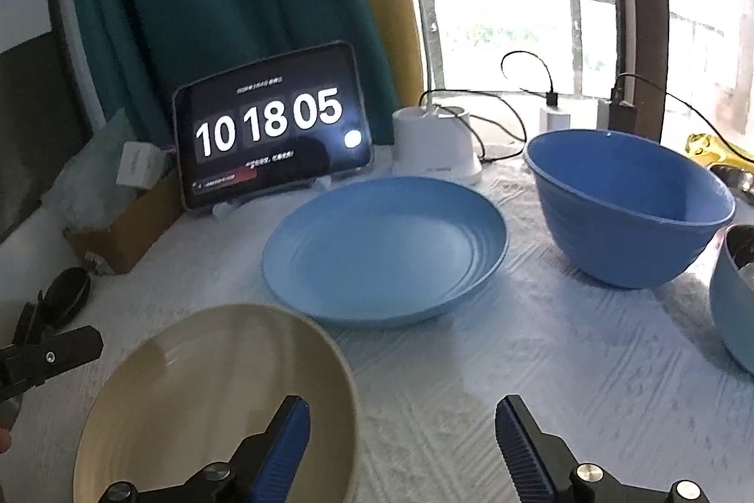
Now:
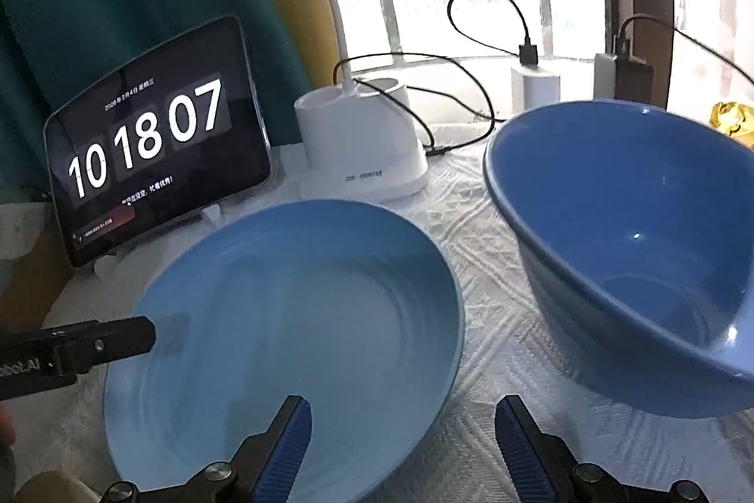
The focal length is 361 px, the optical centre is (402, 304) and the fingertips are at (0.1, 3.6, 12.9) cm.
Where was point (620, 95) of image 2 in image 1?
[612, 127]
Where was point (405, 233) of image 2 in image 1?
[474, 199]
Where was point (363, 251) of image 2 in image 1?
[446, 206]
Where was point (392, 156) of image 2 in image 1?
[457, 159]
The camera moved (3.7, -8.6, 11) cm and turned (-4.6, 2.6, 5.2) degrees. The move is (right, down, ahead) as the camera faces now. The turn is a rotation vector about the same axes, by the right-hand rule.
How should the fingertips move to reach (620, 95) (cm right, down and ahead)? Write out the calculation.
Same point in image 1: (612, 127)
Lens distortion: too large to triangulate
Estimated depth ≈ 20.3 cm
Right of the camera ≈ 16.6 cm
Down from the camera ≈ -15.9 cm
From the fingertips = (right, down, depth) − fingertips = (16.6, -15.9, 20.3) − (0.1, 3.6, 12.9) = (16.5, -19.5, 7.4) cm
If I closed now, would that point be between the fingertips? no
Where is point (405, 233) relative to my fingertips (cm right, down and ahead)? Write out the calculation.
Same point in image 1: (474, 199)
Lens distortion: too large to triangulate
Estimated depth ≈ 18.3 cm
Right of the camera = (x − centre x) × depth / focal length = (405 − 402) × 18.3 / 361 = 0.2 cm
Down from the camera = (y − centre y) × depth / focal length = (233 − 304) × 18.3 / 361 = -3.6 cm
From the fingertips = (right, down, depth) − fingertips = (0.2, -3.6, 18.3) − (0.1, 3.6, 12.9) = (0.1, -7.2, 5.4) cm
If I closed now, would that point be between the fingertips? no
